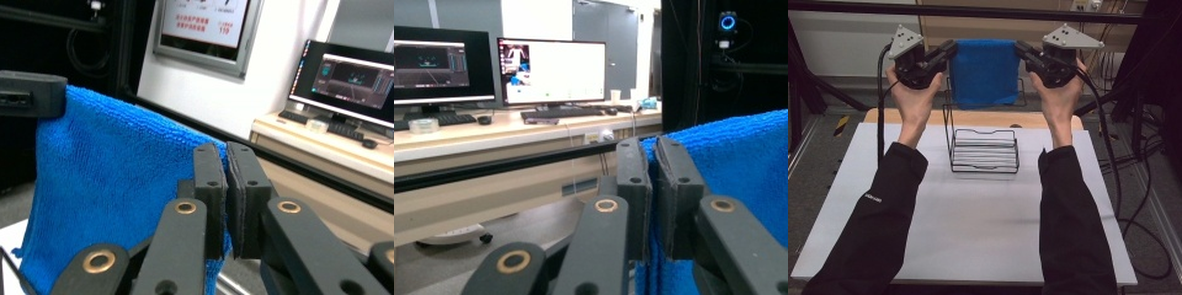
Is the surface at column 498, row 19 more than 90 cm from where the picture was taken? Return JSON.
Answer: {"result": true}
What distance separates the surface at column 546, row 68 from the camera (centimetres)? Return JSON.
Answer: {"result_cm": 160}
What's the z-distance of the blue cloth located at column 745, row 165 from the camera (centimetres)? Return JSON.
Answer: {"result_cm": 15}
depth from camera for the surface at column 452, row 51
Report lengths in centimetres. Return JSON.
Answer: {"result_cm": 142}
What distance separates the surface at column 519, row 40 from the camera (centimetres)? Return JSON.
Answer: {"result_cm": 150}
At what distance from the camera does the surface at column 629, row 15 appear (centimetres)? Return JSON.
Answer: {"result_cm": 471}
